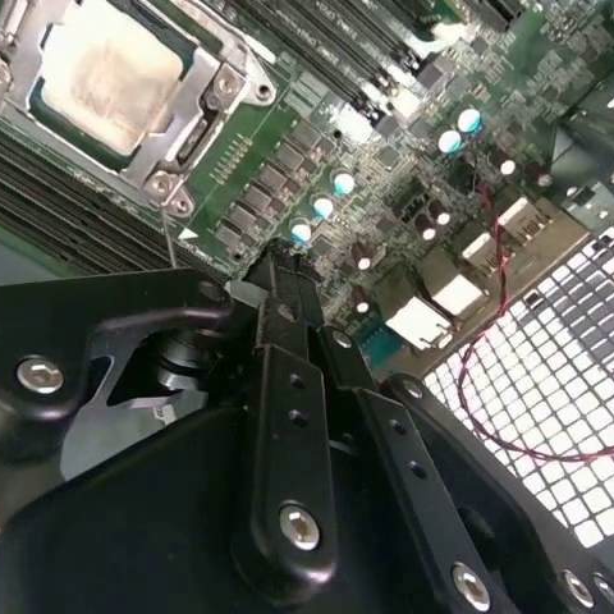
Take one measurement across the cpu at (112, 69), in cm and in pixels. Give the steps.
True size ~ 4.3 cm
Edge pixels: (75, 126), (142, 26)
Size in pixels = sqrt((142 - 75)**2 + (126 - 26)**2) = 120 px
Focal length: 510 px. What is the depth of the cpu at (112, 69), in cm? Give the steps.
Depth = focal length * true size / size in pixels = 510 * 4.3 / 120 = 18.3 cm
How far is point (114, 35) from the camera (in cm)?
17.1
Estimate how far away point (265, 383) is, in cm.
8.7
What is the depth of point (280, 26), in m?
0.174
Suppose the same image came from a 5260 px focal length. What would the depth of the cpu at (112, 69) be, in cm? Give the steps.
Depth = focal length * true size / size in pixels = 5260 * 4.3 / 120 = 188.5 cm
